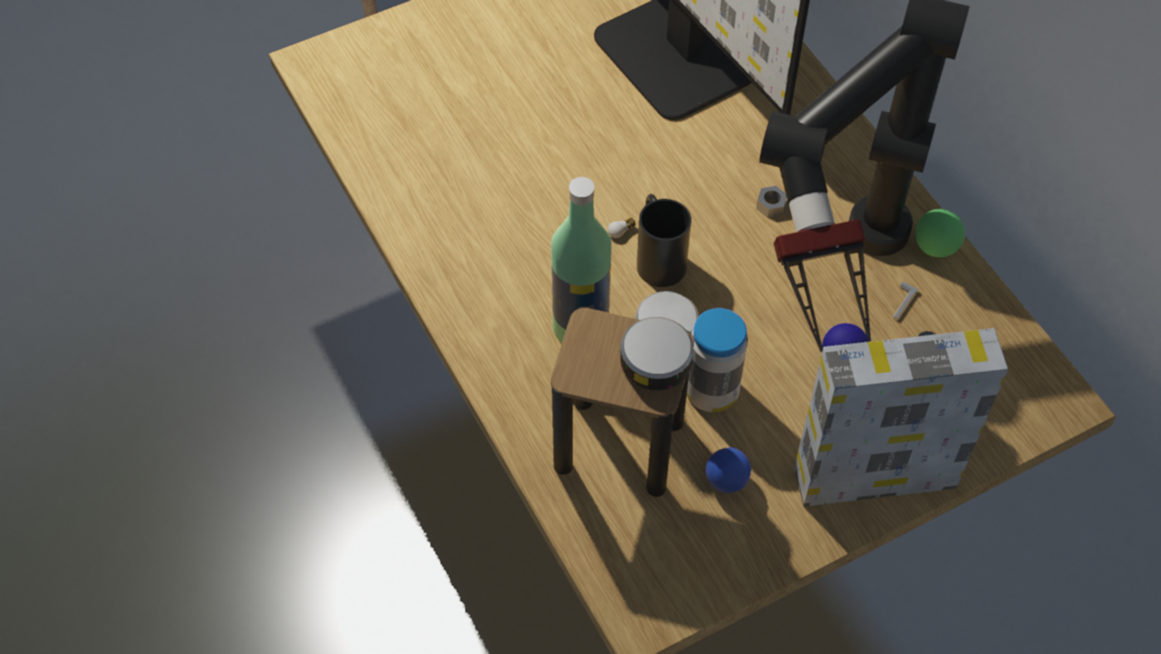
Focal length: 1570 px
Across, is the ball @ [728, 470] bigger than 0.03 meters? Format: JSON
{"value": true}
